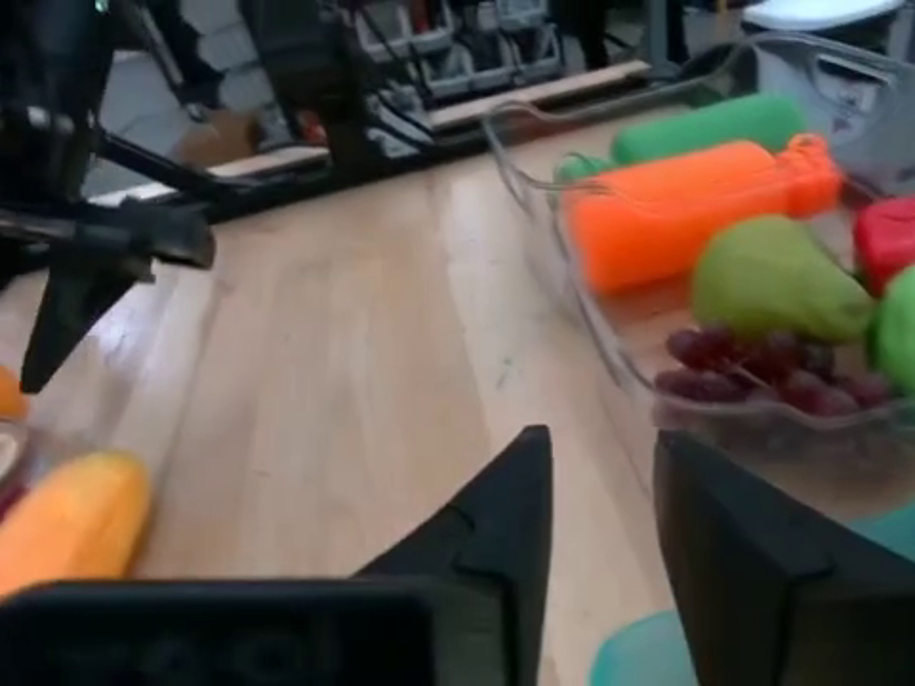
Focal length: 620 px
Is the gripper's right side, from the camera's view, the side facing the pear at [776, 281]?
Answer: yes
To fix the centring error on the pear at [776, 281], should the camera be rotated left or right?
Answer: right
